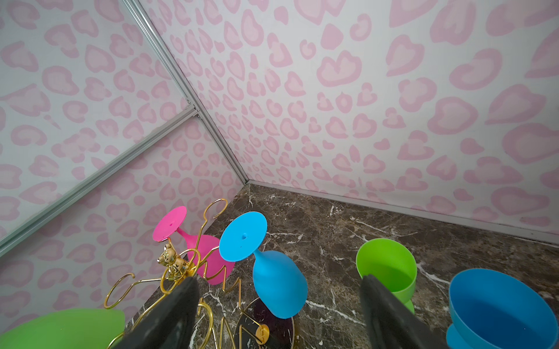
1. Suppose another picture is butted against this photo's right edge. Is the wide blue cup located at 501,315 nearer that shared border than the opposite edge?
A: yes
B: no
A
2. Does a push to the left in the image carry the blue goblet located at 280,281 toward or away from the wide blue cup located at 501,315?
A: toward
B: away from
B
